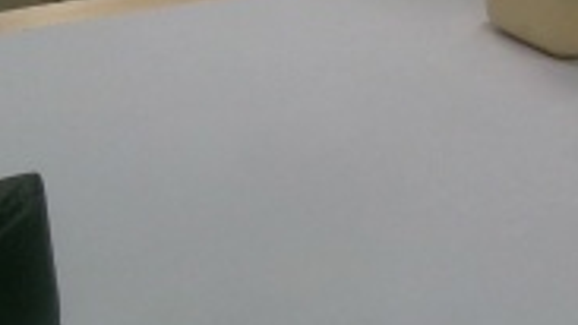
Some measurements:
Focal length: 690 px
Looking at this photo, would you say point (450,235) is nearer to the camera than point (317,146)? Yes.
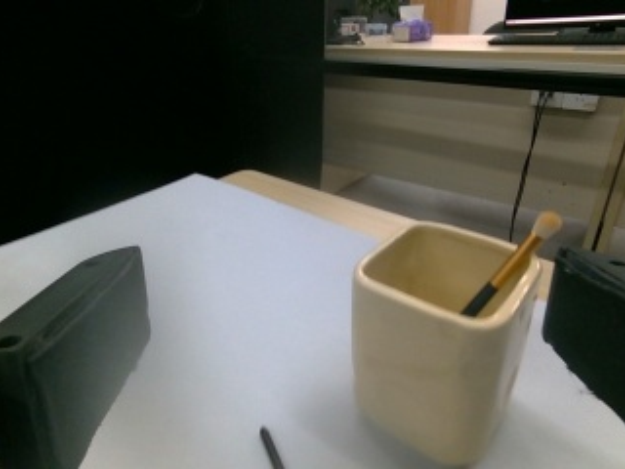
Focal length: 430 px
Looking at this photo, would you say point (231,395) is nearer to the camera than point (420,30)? Yes.
